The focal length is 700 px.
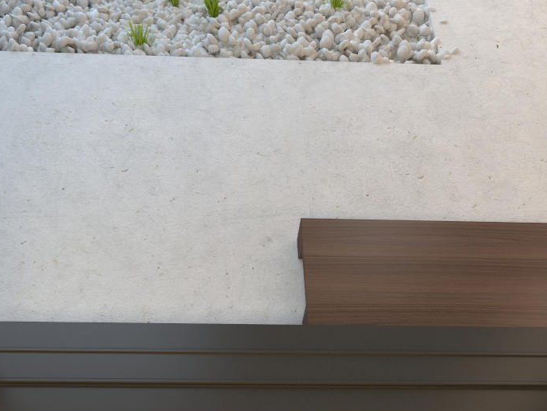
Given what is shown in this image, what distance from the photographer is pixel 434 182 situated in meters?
2.23

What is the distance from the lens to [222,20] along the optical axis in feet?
8.65

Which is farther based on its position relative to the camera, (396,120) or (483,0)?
(483,0)

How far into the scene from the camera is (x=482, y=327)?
1742mm

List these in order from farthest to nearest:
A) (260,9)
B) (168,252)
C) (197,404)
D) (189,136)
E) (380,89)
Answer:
(260,9) → (380,89) → (189,136) → (168,252) → (197,404)

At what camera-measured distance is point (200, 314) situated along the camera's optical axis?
1.86 meters

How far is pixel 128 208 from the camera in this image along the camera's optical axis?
207cm

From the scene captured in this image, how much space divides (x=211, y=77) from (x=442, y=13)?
0.94 meters

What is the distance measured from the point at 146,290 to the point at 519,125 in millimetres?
1365

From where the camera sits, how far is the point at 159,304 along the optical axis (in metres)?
1.87

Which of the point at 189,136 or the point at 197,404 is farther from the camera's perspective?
the point at 189,136

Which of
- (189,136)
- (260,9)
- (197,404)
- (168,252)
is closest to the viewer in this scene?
(197,404)

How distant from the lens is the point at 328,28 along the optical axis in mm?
2692

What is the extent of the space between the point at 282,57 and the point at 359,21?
357 millimetres

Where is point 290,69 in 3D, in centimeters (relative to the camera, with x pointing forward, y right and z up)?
(251, 6, 47)

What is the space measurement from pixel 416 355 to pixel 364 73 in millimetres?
1181

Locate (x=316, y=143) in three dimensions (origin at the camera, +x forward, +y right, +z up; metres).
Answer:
(2.30, 0.14, 0.20)

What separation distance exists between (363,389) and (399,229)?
1.72 feet

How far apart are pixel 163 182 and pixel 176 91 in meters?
0.40

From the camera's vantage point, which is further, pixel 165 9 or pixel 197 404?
pixel 165 9

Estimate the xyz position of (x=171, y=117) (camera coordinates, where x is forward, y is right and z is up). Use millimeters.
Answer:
(2321, -332, 280)

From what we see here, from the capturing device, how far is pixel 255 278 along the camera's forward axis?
6.39 feet

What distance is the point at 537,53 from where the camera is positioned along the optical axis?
267 cm
